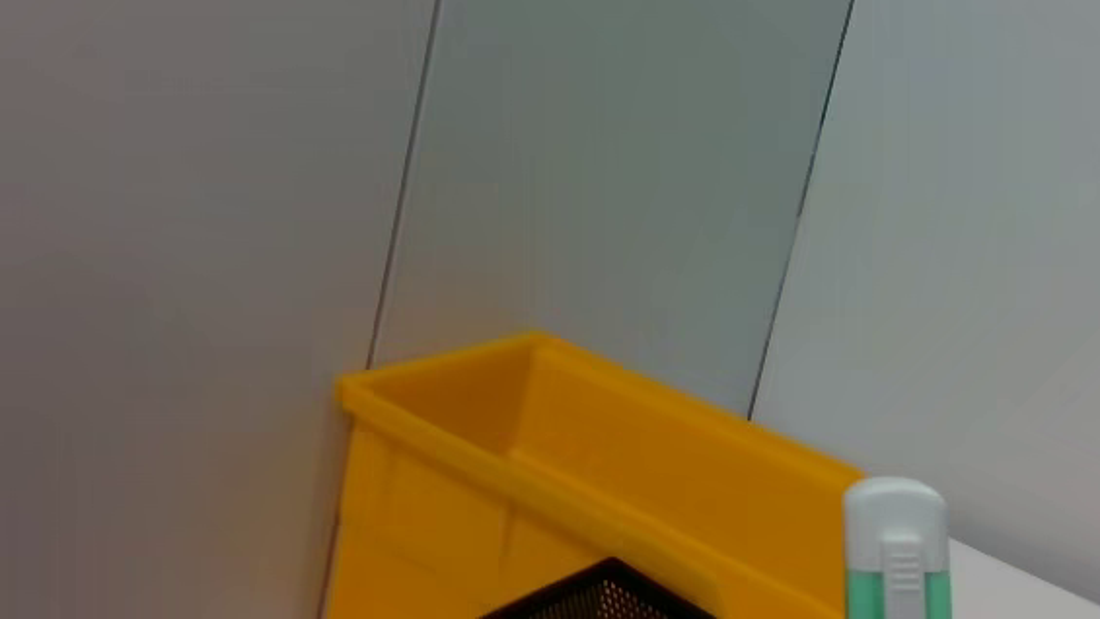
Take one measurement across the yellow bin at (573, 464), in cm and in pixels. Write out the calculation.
True size ≈ 21.5 cm
Opposite edges: (347, 476), (859, 476)
Size in pixels = 859 - 347 = 512 px
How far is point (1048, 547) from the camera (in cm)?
76.2
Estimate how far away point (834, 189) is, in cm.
82.6
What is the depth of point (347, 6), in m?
0.45
